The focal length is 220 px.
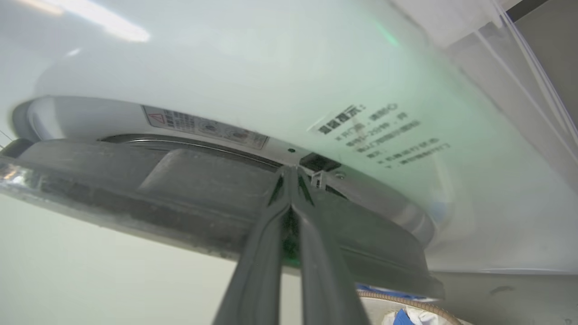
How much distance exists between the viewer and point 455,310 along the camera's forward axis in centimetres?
43.6

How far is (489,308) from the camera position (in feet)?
1.299
